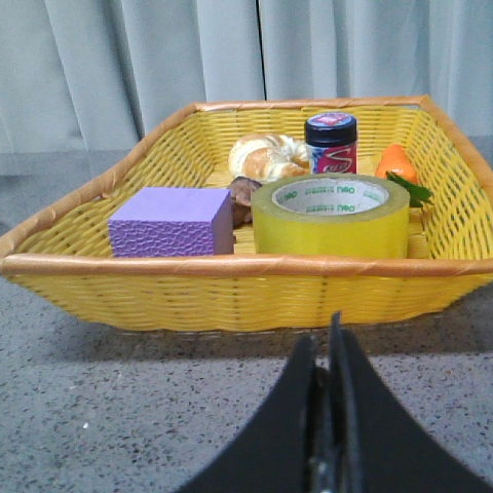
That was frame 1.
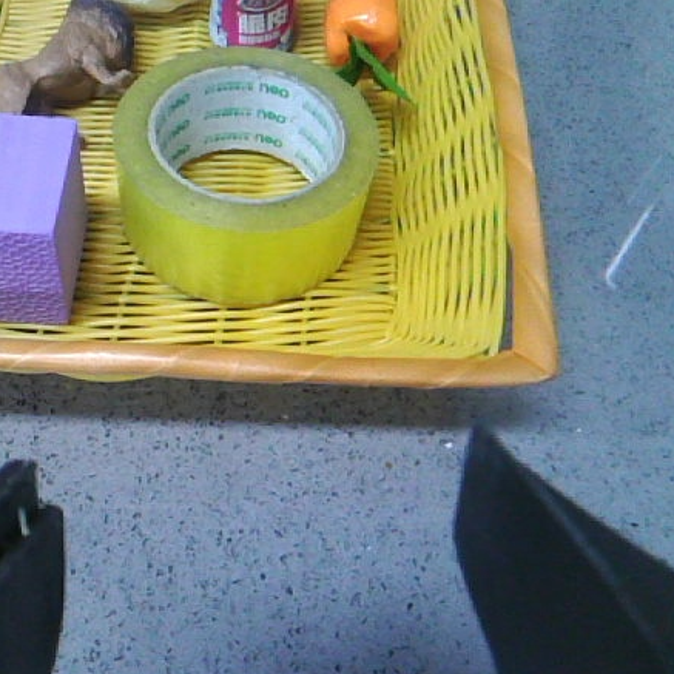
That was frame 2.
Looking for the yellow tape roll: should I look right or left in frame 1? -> right
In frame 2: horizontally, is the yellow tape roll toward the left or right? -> left
